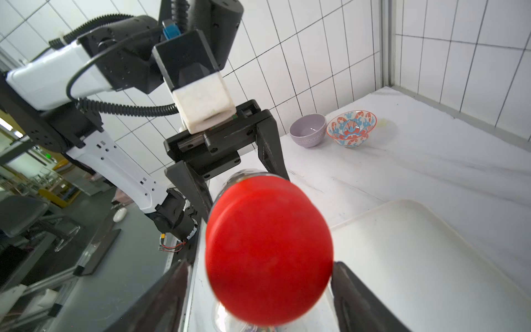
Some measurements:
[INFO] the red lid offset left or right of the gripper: Right by 0.4 centimetres
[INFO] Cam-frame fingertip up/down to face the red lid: Up
